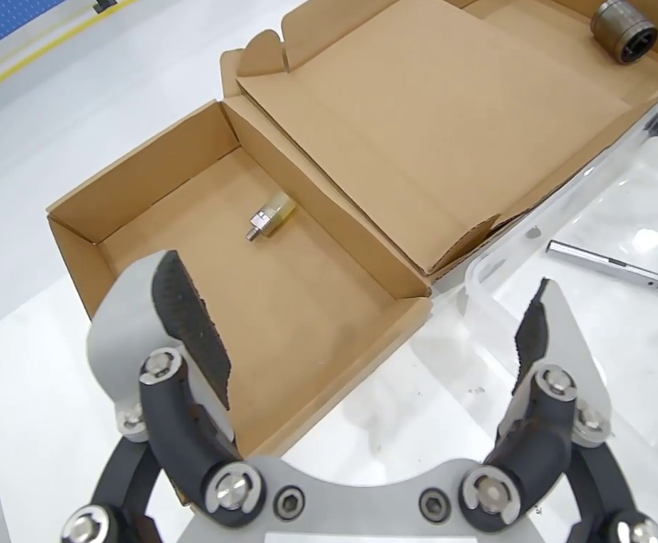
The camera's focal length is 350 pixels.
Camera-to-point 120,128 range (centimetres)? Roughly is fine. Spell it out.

One hundred fifty-eight centimetres.

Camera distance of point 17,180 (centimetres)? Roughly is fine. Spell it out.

One hundred fifty-six centimetres.

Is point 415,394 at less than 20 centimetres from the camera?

No.

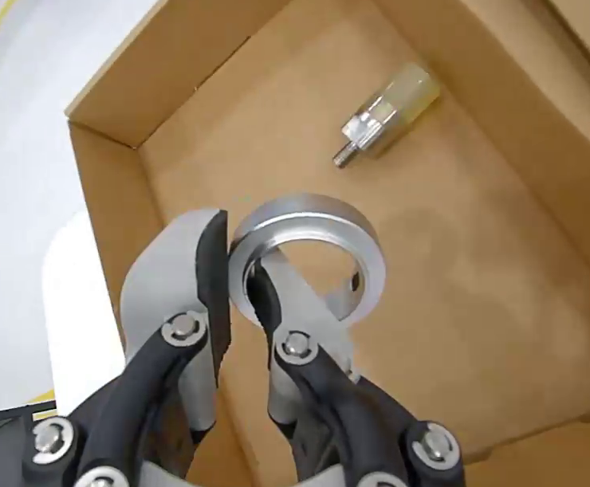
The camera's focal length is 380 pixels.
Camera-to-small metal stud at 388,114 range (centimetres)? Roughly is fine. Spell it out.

Twenty centimetres.

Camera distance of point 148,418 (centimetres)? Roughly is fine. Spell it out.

Seven centimetres.

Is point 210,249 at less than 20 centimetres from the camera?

Yes.

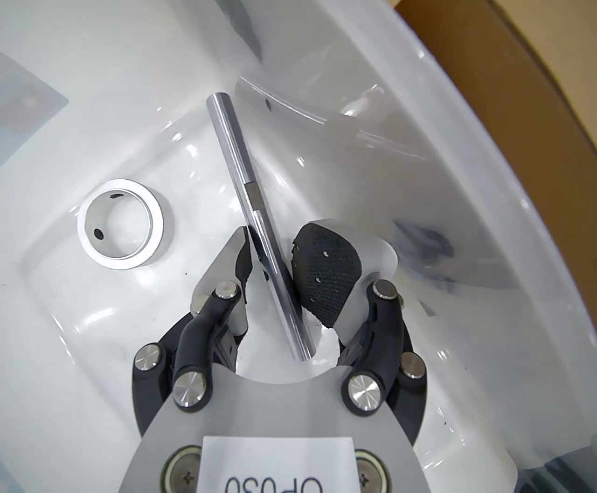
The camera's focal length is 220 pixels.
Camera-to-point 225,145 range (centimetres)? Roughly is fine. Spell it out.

Eleven centimetres.

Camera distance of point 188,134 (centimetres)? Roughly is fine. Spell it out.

Twelve centimetres.

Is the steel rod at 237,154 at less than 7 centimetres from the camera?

No.

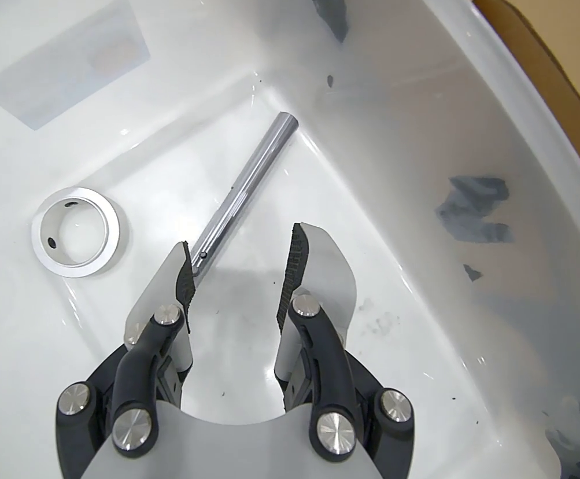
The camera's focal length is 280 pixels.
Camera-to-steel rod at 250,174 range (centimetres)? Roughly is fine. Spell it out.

Sixteen centimetres.

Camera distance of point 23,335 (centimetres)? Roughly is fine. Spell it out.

Fourteen centimetres.

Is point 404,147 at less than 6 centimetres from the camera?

No.

